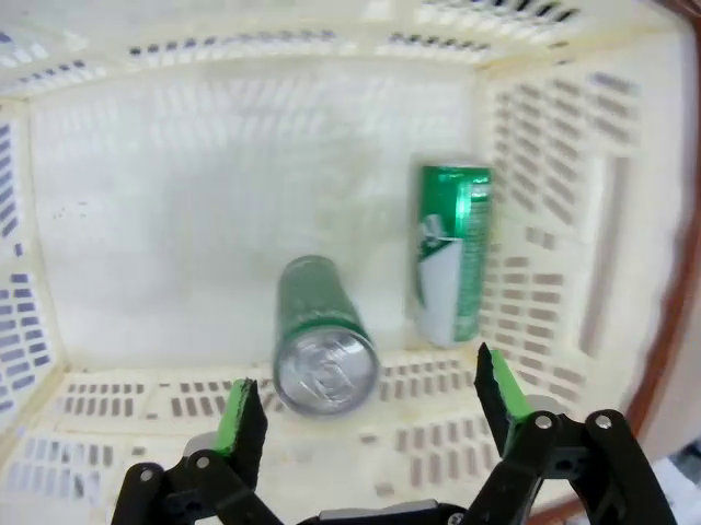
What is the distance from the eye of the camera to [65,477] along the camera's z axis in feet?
0.57

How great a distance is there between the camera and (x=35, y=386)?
237mm

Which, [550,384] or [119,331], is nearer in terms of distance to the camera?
[550,384]

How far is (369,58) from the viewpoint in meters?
0.26

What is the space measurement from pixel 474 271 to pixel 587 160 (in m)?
0.12

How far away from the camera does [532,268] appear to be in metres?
0.23

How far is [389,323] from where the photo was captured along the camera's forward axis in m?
0.33

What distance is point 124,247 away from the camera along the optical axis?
10.74 inches

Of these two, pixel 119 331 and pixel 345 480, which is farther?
pixel 119 331

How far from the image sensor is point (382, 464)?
21.0cm

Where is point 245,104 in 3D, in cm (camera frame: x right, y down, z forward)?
(-7.3, -11.5, 25.6)

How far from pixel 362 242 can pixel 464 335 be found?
0.343 ft

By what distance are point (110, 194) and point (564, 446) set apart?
311 mm

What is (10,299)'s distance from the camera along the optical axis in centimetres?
21.8

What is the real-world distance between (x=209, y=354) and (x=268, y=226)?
118mm

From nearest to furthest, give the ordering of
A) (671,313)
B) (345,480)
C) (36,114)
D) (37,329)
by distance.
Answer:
(671,313), (345,480), (36,114), (37,329)

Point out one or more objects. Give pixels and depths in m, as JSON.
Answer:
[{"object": "wall", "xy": [609, 252], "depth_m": 0.165}, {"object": "Shopping basket", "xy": [549, 165], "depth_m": 0.208}]

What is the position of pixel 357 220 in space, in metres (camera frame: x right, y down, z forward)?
(0.005, -0.036, 0.295)
